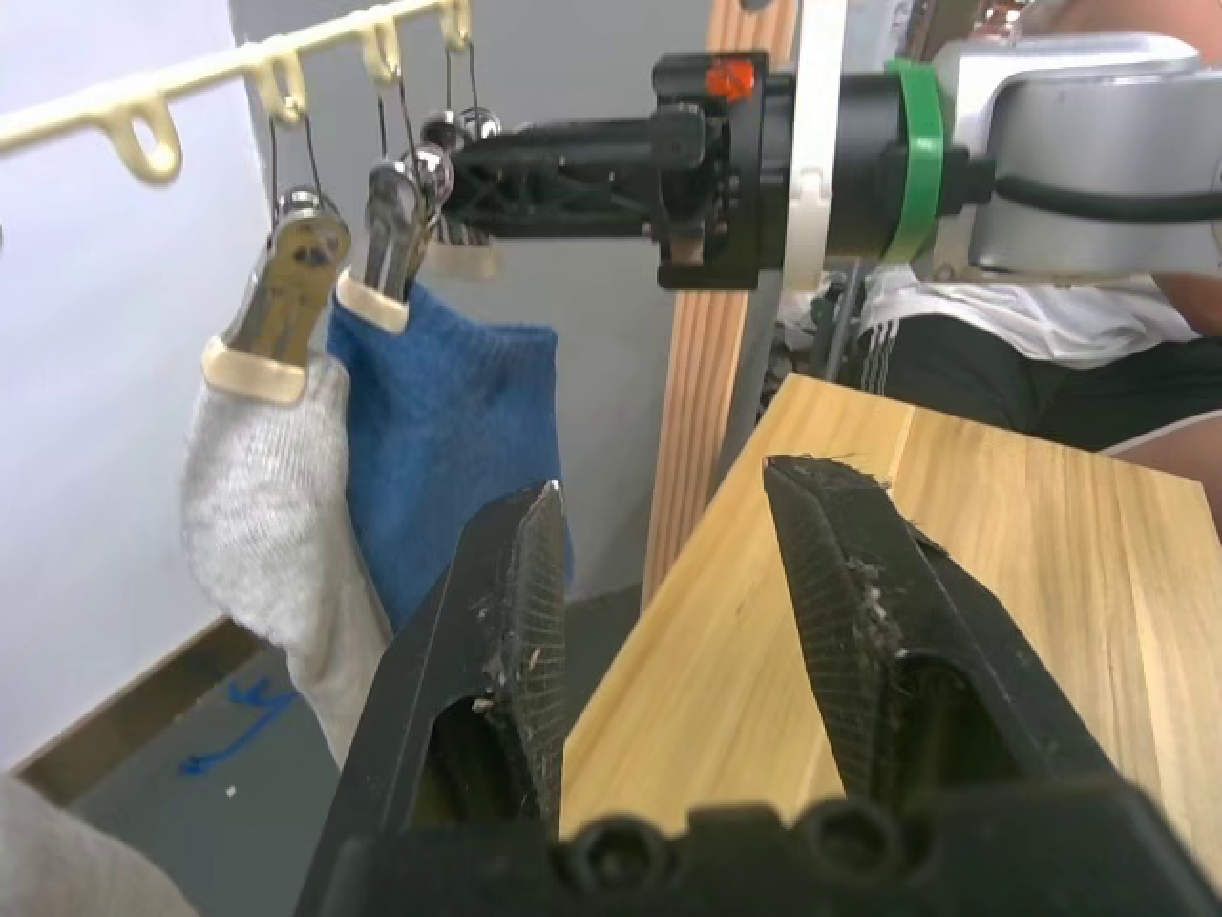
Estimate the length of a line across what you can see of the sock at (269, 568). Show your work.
Actual size ≈ 3.7 cm
Edge pixels: (197, 579), (357, 555)
Apparent size = √((357 − 197)² + (579 − 555)²) = 162 px
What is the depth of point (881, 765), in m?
0.070
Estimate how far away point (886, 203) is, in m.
0.194
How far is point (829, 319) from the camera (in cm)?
108.1
